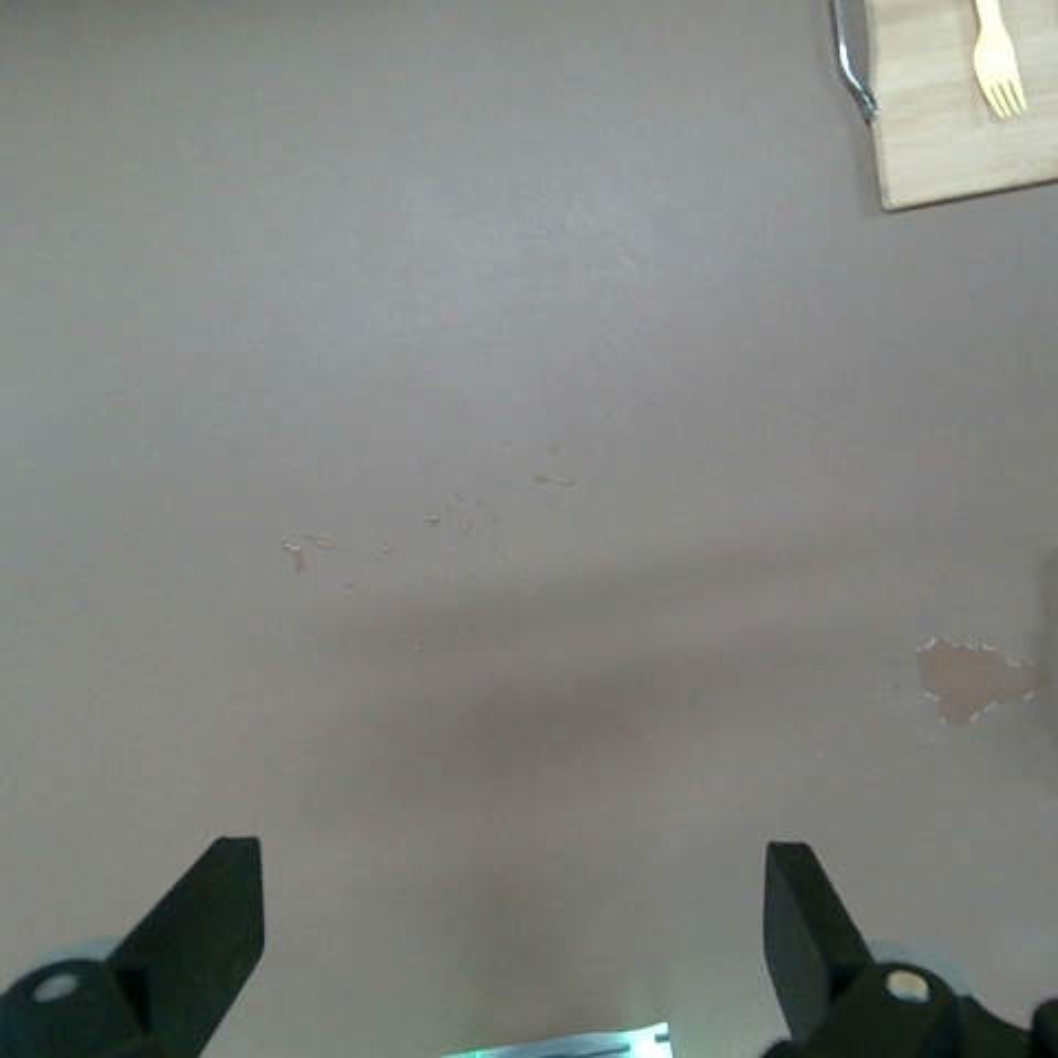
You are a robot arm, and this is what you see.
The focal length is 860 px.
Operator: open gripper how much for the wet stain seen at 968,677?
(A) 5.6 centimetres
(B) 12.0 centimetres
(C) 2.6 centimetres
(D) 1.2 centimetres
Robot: (A) 5.6 centimetres
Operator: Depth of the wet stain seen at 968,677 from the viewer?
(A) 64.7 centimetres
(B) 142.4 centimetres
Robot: (A) 64.7 centimetres
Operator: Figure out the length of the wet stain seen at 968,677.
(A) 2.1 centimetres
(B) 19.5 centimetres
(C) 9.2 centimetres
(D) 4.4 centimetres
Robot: (C) 9.2 centimetres
